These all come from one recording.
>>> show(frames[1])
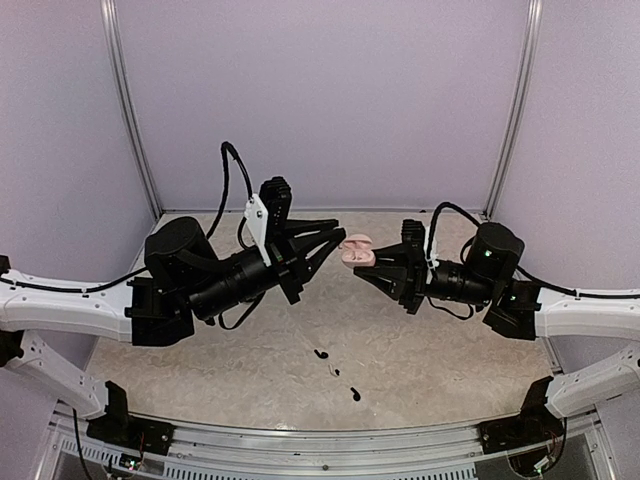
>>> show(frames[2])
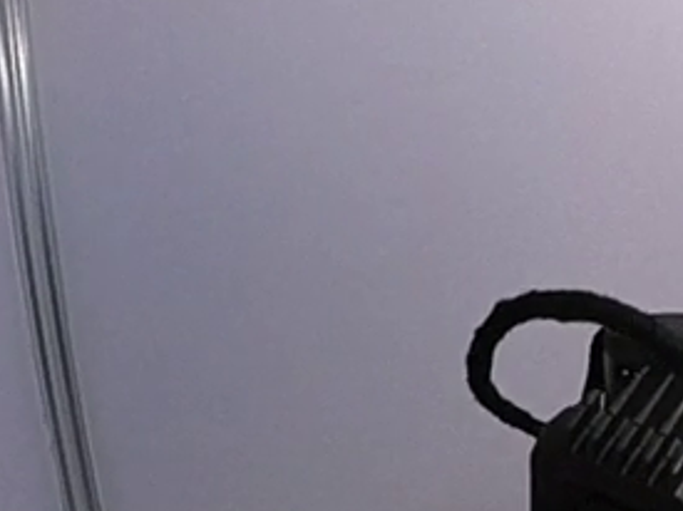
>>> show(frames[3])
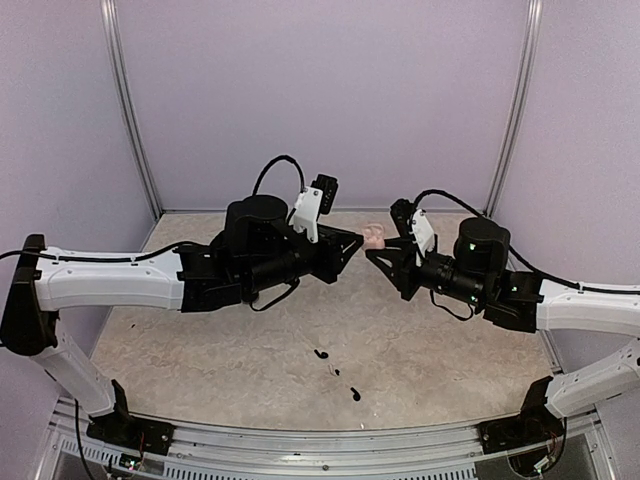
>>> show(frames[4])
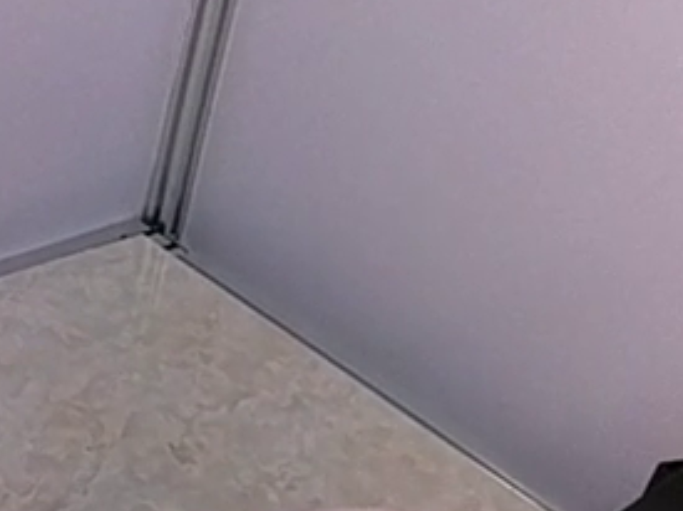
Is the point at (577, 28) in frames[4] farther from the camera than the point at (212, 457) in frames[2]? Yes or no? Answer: No
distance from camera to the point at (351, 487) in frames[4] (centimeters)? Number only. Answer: 57.6
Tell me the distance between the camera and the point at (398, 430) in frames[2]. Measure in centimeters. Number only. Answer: 73.0
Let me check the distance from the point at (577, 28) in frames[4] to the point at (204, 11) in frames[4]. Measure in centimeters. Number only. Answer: 33.8
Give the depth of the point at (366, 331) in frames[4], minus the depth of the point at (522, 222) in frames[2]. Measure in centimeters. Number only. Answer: 10.6
